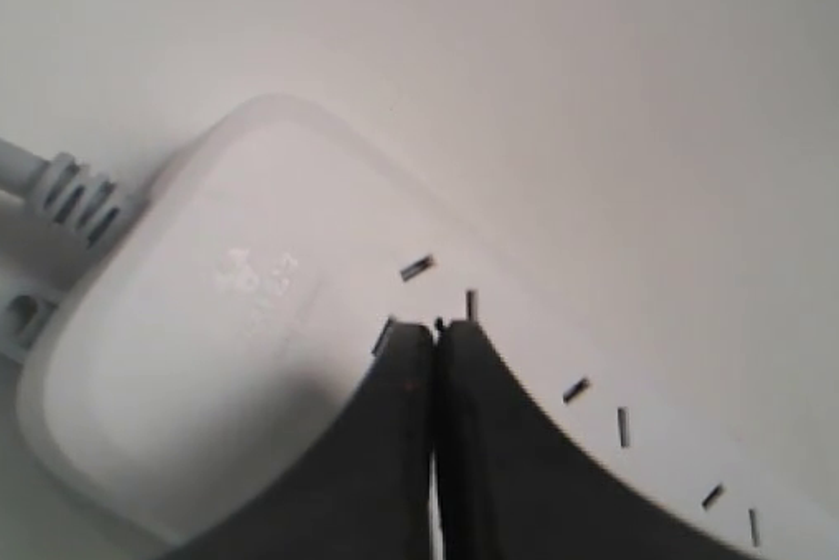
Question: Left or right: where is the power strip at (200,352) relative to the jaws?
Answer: My answer: left.

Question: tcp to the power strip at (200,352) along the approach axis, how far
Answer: Roughly 0.5 centimeters.

